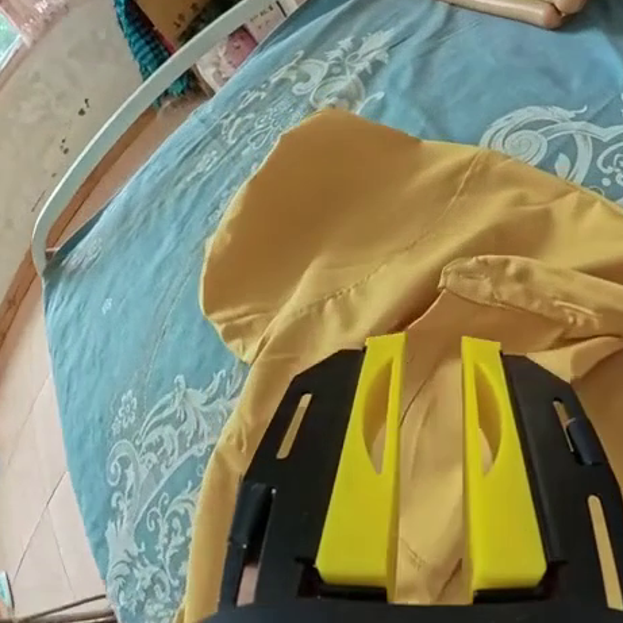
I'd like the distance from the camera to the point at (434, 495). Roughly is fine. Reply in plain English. Estimated at 0.24m.
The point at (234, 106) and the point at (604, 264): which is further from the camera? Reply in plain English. The point at (234, 106) is deeper.
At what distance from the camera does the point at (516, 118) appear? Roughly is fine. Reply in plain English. About 0.34m from the camera.
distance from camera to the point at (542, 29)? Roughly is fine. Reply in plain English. The depth is 0.37m.
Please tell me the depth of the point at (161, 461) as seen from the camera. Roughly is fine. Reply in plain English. 0.42m or so.
